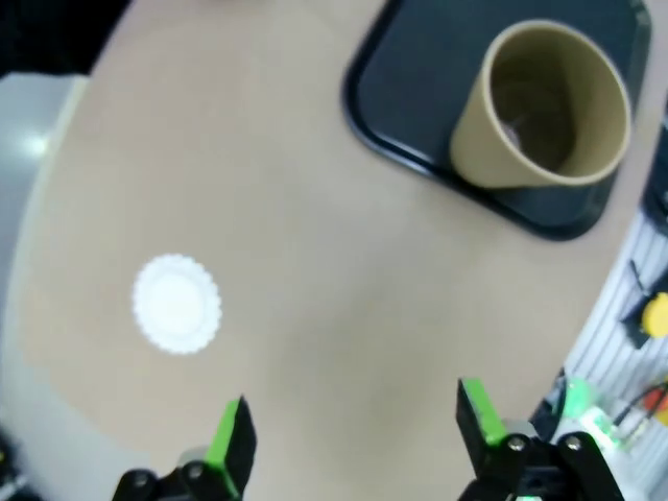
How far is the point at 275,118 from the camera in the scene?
0.322 metres

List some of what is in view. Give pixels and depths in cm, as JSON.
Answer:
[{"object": "tan cup", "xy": [543, 103], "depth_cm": 28.5}, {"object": "coaster", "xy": [175, 303], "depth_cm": 34.8}]

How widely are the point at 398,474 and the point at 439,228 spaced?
248mm

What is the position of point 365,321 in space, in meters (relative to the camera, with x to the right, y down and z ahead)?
(0.027, 0.058, 0.329)

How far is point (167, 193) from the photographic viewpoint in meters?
0.339

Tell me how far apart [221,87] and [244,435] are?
31.3cm

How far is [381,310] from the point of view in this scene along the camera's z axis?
1.071 ft

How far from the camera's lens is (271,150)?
32.5 centimetres

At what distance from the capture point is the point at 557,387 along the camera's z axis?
1.400 ft

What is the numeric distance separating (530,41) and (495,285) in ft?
0.687

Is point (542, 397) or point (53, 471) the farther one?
point (53, 471)

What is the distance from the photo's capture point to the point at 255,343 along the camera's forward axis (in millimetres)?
342

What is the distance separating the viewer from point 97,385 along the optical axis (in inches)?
14.61

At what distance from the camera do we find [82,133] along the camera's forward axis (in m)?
0.347

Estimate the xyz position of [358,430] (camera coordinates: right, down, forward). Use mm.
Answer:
(23, 168, 339)

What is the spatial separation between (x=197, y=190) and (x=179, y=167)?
31 mm

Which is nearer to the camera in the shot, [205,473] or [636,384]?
[205,473]

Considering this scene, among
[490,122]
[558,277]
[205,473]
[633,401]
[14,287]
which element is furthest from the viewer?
[14,287]
